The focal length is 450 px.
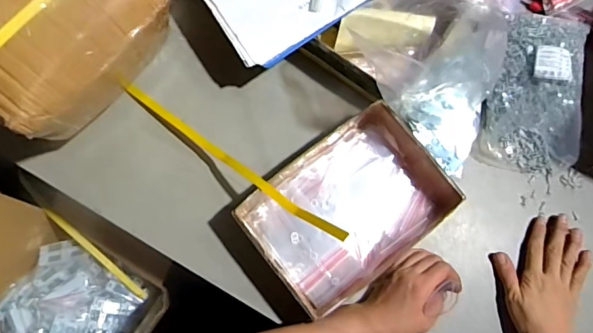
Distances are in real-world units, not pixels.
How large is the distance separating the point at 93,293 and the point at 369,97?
58.4 cm

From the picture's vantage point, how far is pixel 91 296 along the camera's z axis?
0.79 metres

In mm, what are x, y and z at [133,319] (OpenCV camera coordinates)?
(-291, 274, 792)

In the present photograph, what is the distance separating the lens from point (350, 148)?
62.5 cm

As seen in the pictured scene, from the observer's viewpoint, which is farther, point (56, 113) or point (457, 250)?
point (457, 250)

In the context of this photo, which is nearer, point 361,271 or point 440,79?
point 361,271

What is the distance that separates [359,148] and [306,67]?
155 millimetres

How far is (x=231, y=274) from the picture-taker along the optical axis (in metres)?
0.61

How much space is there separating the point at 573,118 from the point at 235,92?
1.561 ft

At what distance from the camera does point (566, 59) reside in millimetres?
591

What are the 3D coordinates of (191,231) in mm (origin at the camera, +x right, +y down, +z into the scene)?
(-146, 92, 626)

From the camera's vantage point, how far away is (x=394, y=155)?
0.63m

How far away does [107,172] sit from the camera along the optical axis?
638 millimetres

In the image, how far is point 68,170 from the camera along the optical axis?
634 mm

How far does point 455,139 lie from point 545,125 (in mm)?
130

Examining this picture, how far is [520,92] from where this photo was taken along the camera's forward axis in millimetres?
625

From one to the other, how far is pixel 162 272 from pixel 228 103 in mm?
310

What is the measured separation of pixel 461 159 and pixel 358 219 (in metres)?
0.18

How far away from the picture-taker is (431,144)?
63.5 centimetres

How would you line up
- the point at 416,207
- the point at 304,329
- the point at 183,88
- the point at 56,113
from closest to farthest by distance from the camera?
the point at 56,113 < the point at 304,329 < the point at 416,207 < the point at 183,88

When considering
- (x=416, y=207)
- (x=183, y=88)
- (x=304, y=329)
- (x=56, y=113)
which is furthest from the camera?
(x=183, y=88)

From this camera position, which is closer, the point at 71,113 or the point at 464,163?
the point at 71,113

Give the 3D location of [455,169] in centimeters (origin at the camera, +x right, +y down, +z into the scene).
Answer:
(23.0, 0.5, 64.0)
